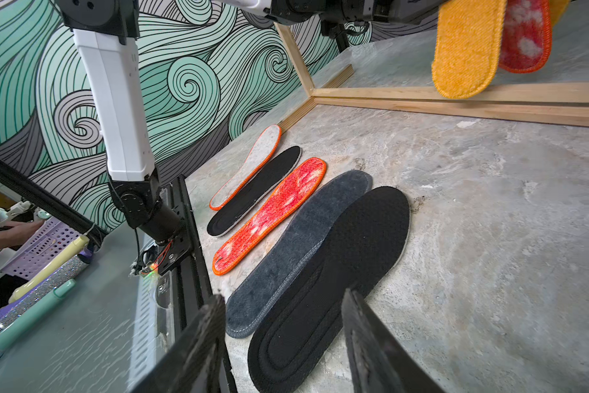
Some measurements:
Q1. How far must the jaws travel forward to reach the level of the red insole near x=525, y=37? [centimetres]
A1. 23.1 centimetres

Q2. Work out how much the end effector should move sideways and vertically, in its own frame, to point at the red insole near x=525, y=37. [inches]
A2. 10.7 inches to the right; 4.9 inches up

